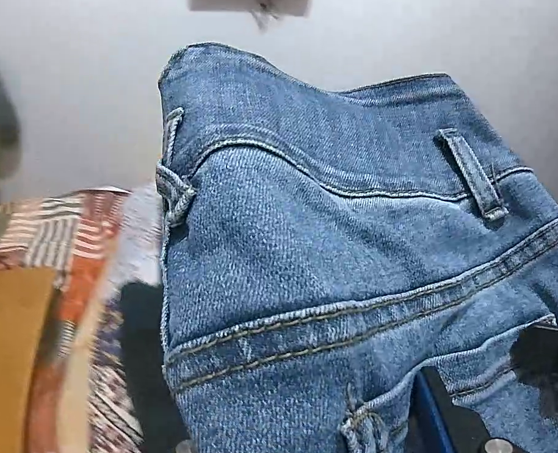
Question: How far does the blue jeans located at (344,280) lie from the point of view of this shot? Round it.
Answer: around 11 cm

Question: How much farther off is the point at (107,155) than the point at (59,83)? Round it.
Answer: around 21 cm

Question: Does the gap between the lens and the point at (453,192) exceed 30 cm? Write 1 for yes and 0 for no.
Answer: 0

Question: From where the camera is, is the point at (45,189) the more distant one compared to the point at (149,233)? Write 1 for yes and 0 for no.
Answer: 1

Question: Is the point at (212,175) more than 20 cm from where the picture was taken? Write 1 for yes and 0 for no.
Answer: 0

